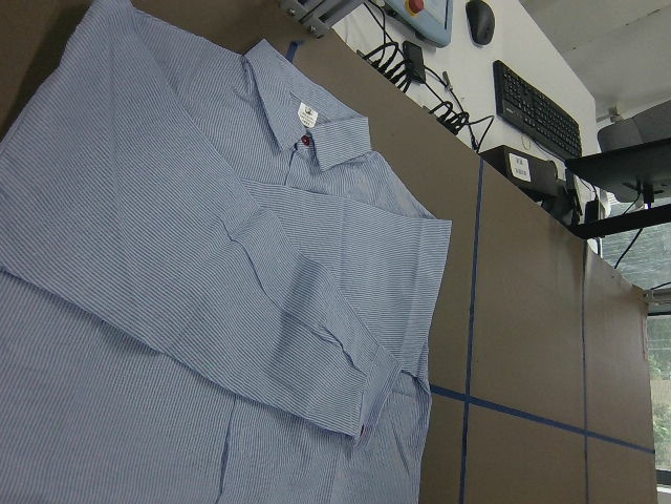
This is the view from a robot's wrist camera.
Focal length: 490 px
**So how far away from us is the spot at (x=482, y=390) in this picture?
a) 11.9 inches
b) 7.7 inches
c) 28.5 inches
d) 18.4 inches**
c

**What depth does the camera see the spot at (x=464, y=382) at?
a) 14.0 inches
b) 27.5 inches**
b

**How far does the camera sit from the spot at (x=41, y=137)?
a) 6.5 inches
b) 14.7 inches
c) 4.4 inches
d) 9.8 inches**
b

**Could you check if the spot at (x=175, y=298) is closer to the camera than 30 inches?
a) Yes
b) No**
a

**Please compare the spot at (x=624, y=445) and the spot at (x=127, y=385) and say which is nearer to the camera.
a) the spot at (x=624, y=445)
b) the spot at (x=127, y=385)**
b

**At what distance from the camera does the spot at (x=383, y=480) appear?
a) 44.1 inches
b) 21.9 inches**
b

